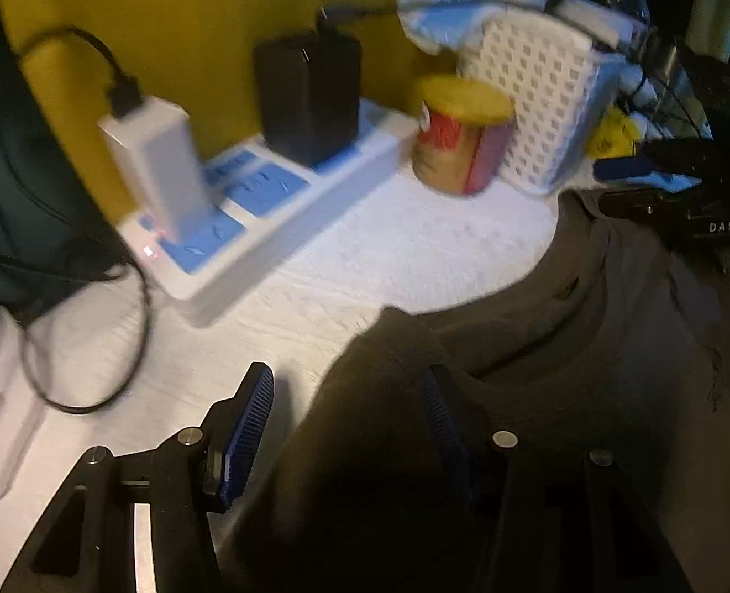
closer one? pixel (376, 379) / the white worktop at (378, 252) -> pixel (376, 379)
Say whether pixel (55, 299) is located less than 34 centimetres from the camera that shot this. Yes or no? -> yes
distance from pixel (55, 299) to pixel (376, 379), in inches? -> 7.3 inches
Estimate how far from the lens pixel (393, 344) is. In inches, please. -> 4.8 inches
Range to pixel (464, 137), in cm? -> 16.8 centimetres
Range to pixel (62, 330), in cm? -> 12.9 centimetres
